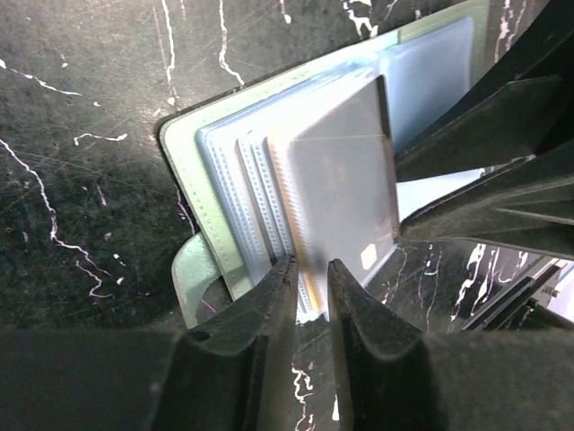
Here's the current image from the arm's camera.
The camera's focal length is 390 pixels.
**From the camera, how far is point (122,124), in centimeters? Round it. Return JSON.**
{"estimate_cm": 11}

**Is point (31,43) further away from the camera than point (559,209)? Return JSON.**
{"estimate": false}

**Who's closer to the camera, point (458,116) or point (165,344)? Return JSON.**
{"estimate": "point (165,344)"}

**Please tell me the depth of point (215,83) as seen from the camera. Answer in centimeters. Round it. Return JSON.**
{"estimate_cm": 12}

